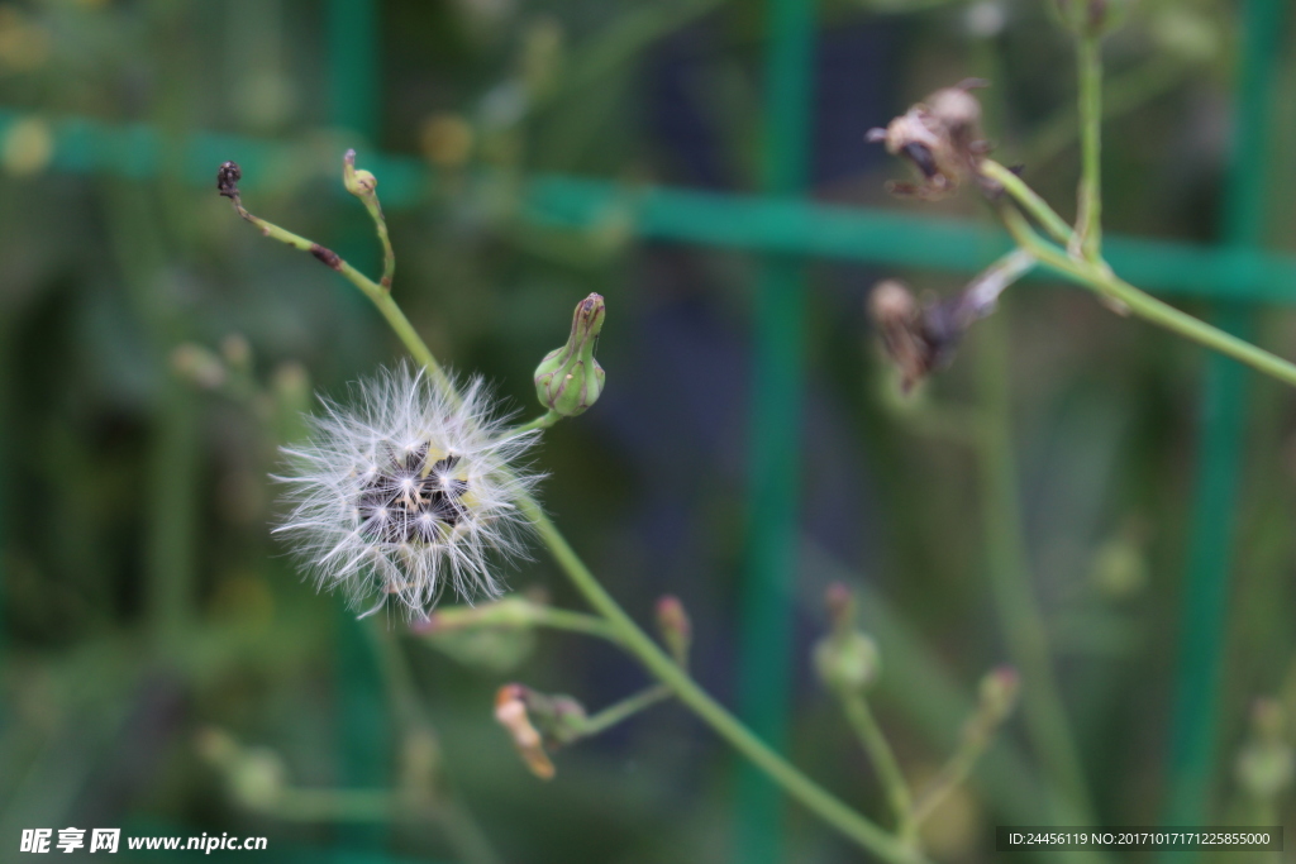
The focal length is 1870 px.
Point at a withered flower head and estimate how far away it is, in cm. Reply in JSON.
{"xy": [937, 141], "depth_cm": 16.0}
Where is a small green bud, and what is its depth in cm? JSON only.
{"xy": [575, 364], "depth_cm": 16.0}
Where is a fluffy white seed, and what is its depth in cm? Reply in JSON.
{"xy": [409, 492], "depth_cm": 17.0}
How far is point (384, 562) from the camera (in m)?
0.166
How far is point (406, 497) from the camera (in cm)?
17.0
